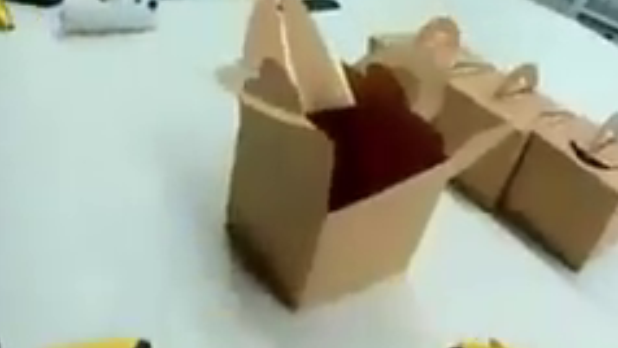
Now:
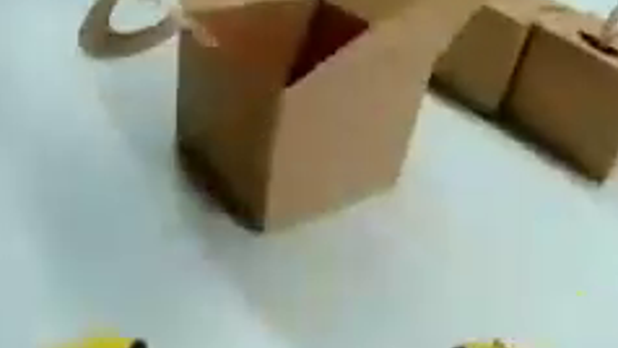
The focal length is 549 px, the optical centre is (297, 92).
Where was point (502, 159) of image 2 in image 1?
[496, 249]
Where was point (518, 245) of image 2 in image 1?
[502, 328]
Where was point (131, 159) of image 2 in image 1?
[186, 240]
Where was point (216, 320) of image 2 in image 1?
out of view
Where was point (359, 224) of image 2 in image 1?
[376, 307]
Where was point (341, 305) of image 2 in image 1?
out of view
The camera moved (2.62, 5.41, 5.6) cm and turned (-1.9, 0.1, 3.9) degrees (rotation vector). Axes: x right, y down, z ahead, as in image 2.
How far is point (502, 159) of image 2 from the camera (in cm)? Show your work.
In image 1: (496, 249)
Lens distortion: too large to triangulate
Estimated depth: about 34.8 cm
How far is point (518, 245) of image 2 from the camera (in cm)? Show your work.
In image 1: (502, 328)
Lens distortion: too large to triangulate
Estimated depth: about 27.5 cm
